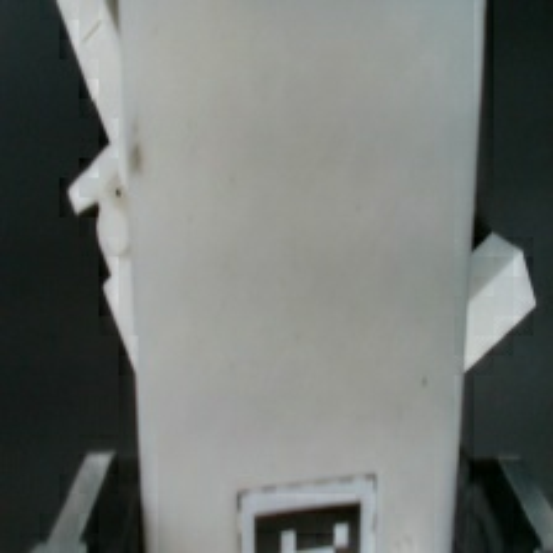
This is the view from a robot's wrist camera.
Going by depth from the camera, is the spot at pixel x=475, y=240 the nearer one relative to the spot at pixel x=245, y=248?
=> No.
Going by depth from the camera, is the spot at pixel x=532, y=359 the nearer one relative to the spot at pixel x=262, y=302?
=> No.
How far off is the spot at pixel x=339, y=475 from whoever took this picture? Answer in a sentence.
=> In camera coordinates, the spot at pixel x=339, y=475 has a depth of 7.0 cm.
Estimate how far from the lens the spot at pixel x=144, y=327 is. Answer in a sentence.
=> The z-distance from the camera to the spot at pixel x=144, y=327 is 6.5 cm.
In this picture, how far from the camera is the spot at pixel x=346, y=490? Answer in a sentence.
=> From the lens, the spot at pixel x=346, y=490 is about 7.0 cm away.
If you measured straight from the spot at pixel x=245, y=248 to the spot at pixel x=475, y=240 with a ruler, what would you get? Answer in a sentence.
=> The straight-line distance between the spot at pixel x=245, y=248 and the spot at pixel x=475, y=240 is 22.0 cm.
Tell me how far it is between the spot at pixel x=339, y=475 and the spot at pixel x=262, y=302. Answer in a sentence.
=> distance from the spot at pixel x=339, y=475 to the spot at pixel x=262, y=302 is roughly 2.3 cm
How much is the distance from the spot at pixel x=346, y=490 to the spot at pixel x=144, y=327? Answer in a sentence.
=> The distance separating the spot at pixel x=346, y=490 and the spot at pixel x=144, y=327 is roughly 3.9 cm.
